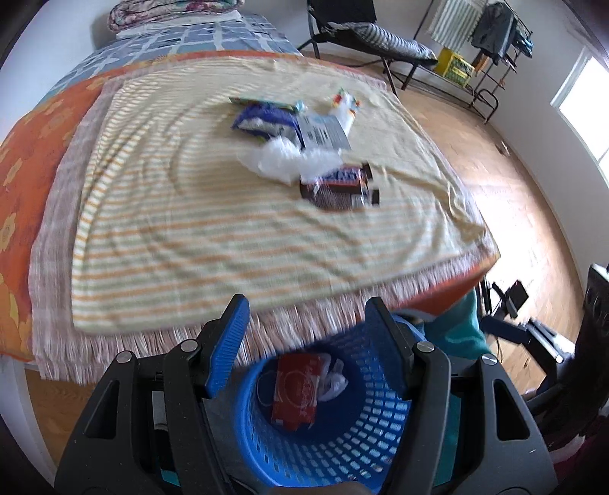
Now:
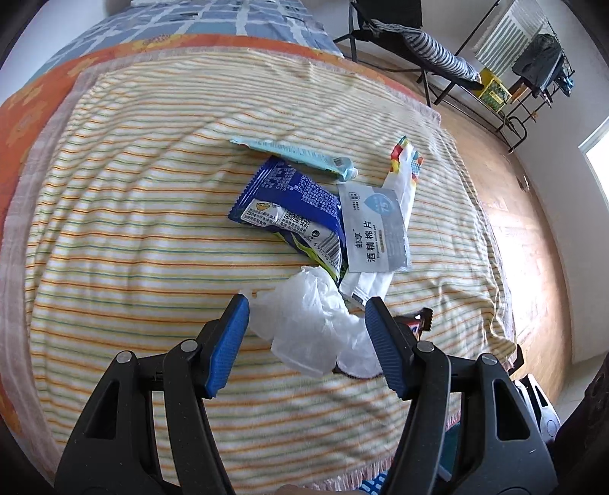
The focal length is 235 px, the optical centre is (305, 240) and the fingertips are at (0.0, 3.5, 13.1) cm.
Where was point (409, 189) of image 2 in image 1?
[347, 115]
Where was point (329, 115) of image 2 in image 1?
[289, 87]
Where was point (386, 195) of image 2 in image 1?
[329, 117]
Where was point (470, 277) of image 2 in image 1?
[416, 170]
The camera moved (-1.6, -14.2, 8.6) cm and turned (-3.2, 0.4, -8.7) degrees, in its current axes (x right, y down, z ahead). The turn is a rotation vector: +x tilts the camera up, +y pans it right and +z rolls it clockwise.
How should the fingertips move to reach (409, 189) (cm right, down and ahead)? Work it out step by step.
Match in image 1: (347, 115)
Lens distortion: too large to triangulate
Depth: about 21.7 cm
Right of the camera: about 10.6 cm
Down from the camera: about -5.2 cm
From the fingertips = (right, down, depth) - fingertips = (10.6, -5.2, 21.7) - (0.0, 3.5, 13.1) = (10.6, -8.7, 8.6) cm
Between the fingers? no
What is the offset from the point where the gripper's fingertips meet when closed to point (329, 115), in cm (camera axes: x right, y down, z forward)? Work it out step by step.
Match in image 1: (289, 87)
Lens distortion: too large to triangulate
Depth: about 24.5 cm
Right of the camera: about 2.9 cm
Down from the camera: about -14.6 cm
From the fingertips = (right, down, depth) - fingertips = (2.9, -14.6, 24.5) - (0.0, 3.5, 13.1) = (2.9, -18.1, 11.4) cm
Between the fingers? no
